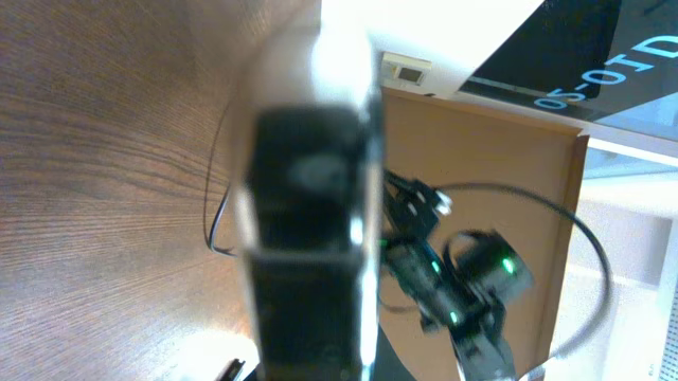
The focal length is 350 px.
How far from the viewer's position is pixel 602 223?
210.9 centimetres

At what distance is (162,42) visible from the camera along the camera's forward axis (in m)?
0.216

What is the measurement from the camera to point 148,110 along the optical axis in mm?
218

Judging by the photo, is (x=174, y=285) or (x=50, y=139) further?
(x=174, y=285)

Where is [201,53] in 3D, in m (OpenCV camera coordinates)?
(-0.107, -0.107, 0.265)

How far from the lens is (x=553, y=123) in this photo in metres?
1.029

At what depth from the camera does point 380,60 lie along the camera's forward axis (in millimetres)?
919

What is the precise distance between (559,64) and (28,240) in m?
0.929

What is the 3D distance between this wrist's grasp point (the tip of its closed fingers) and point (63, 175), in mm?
157

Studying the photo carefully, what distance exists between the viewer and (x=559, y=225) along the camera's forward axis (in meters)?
1.006

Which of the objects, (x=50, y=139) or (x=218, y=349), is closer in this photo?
(x=50, y=139)

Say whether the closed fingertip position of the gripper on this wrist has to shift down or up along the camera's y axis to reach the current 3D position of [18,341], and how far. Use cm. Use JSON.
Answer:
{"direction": "down", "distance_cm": 3.8}

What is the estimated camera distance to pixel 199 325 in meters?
0.401

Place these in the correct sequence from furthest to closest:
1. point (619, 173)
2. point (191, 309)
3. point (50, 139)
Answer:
point (619, 173) > point (191, 309) > point (50, 139)

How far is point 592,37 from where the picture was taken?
65.0 cm

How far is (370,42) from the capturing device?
836 millimetres

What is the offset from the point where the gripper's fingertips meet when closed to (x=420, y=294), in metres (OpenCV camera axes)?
(0.094, 0.086, 0.301)

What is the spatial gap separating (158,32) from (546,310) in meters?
1.131

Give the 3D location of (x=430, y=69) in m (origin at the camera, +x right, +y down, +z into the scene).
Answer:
(0.238, -0.320, 0.896)

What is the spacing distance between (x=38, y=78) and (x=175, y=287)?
8.66 inches

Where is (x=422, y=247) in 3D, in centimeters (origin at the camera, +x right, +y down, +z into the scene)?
(9.0, 6.0, 37.2)

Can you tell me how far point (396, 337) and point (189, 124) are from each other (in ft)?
3.128

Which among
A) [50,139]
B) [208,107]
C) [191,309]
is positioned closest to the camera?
[50,139]

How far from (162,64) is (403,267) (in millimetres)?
301

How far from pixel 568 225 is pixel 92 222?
1150mm

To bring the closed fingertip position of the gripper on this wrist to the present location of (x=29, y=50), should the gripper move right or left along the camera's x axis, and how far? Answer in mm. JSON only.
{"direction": "left", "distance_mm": 124}

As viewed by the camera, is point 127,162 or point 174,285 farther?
point 174,285
